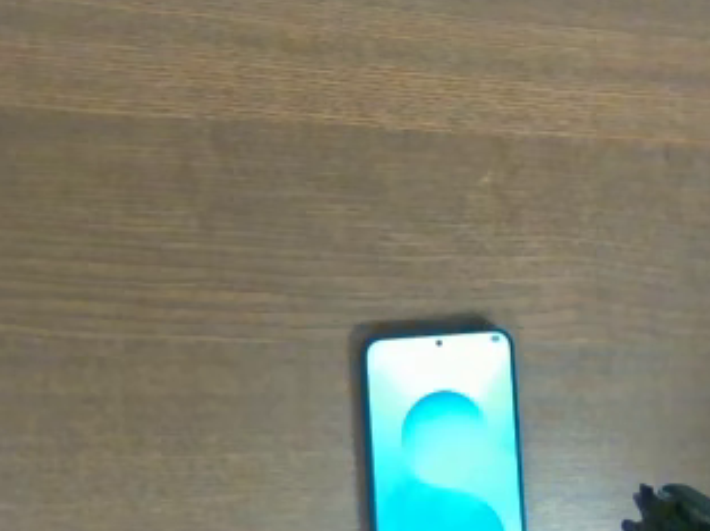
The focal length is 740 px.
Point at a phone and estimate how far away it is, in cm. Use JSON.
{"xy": [438, 380], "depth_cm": 35.2}
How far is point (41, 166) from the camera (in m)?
0.34
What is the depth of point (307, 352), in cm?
35.2
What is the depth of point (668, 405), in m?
0.38
